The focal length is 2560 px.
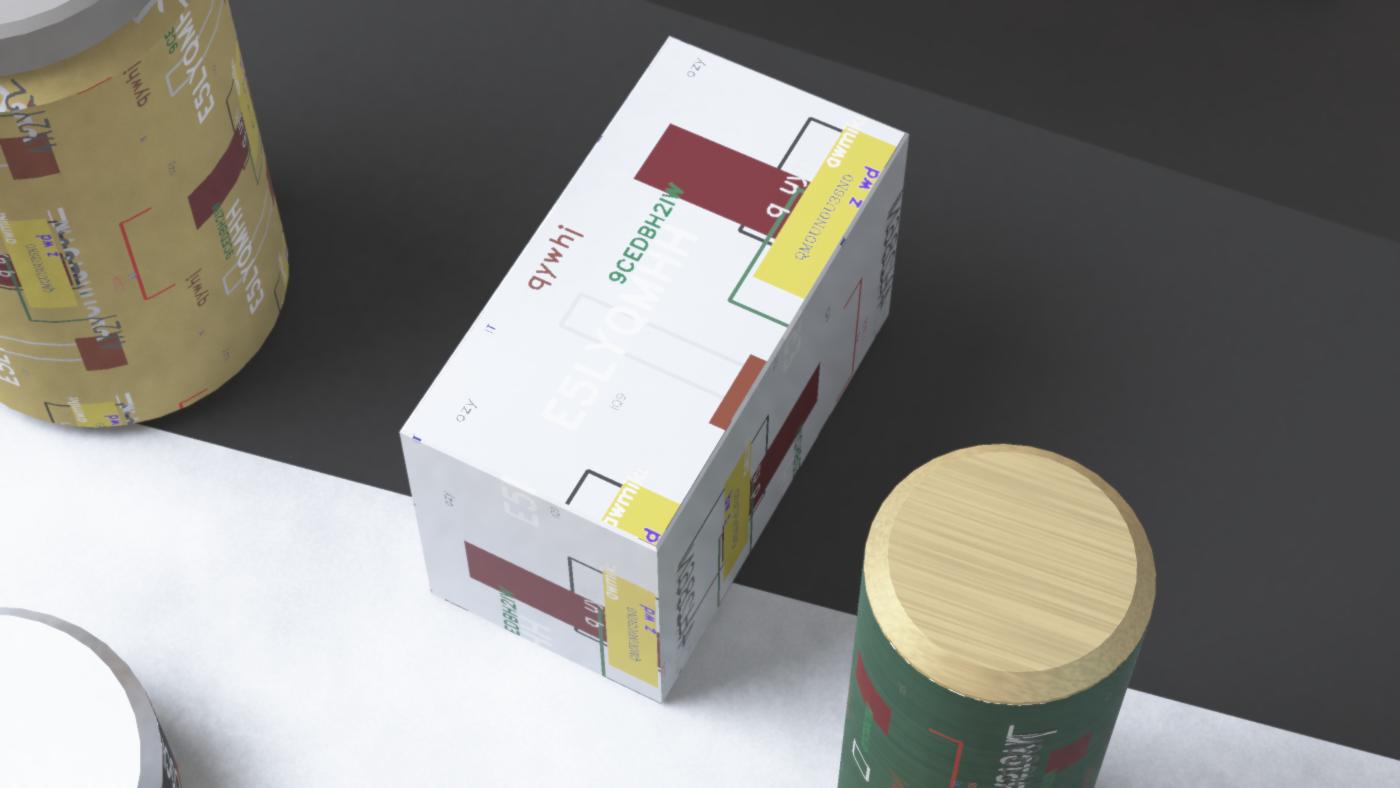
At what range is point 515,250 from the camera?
2.174 feet

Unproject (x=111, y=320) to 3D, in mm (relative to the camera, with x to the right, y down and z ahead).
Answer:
(-135, -17, 590)

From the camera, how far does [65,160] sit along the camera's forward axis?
539mm

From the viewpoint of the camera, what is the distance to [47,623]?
56.7 centimetres

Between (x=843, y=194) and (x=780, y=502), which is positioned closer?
(x=843, y=194)

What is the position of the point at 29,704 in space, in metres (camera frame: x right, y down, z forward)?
(-0.145, 0.067, 0.556)

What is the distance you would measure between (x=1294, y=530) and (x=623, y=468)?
0.589 feet

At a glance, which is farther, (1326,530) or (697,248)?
(1326,530)

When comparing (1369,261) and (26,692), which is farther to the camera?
(1369,261)

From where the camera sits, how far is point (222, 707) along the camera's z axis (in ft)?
1.949

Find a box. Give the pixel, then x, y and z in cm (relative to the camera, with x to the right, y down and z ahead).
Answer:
[657,366], at (-0.9, -0.6, 55.3)

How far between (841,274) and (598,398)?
0.227 feet

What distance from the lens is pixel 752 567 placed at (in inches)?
24.18

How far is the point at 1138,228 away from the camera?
66.6cm

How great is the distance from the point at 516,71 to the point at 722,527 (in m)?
0.175

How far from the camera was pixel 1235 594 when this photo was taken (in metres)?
0.610

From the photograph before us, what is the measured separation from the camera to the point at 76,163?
1.774 ft
